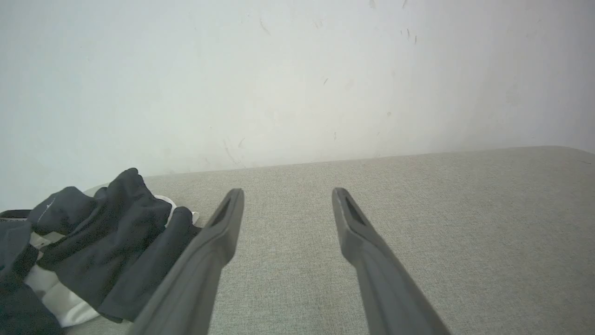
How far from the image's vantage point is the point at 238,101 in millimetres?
493

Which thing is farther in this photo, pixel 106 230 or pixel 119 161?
pixel 119 161

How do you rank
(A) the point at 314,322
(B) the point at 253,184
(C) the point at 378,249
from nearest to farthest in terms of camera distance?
(C) the point at 378,249, (A) the point at 314,322, (B) the point at 253,184

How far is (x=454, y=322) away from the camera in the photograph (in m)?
0.185

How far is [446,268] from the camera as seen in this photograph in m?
0.224

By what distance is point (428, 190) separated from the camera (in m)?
0.333

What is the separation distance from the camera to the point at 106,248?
0.218 meters

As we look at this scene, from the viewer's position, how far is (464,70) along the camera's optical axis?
48.4 cm

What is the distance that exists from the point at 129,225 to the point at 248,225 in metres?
0.128

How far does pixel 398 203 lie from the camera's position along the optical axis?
0.311m

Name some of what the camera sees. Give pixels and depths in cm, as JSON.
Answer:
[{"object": "garment", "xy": [97, 246], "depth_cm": 21.8}]

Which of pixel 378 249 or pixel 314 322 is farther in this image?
pixel 314 322

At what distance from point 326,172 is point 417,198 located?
14.5cm

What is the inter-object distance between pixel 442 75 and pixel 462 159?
0.656 feet

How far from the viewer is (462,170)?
377 mm

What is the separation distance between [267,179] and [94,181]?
0.507 m

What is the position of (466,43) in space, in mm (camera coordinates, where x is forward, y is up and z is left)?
(454, 245, -352)

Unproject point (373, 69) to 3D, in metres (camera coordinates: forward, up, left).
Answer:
(0.473, 0.194, -0.163)
